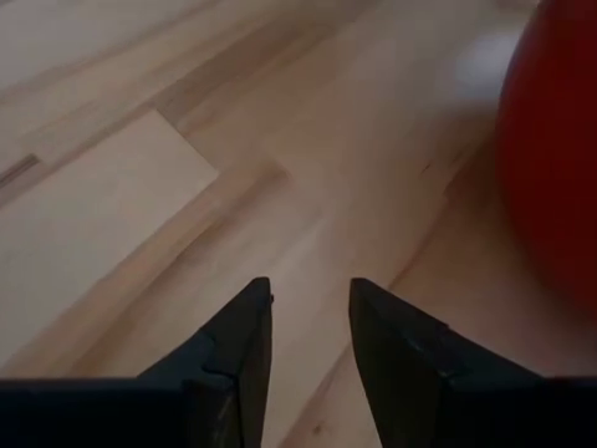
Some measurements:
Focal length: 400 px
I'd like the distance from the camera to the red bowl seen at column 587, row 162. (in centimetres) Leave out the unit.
15.1
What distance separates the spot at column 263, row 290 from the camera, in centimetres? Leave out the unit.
9.5
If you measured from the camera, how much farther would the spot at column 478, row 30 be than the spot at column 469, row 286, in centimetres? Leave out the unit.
7.2
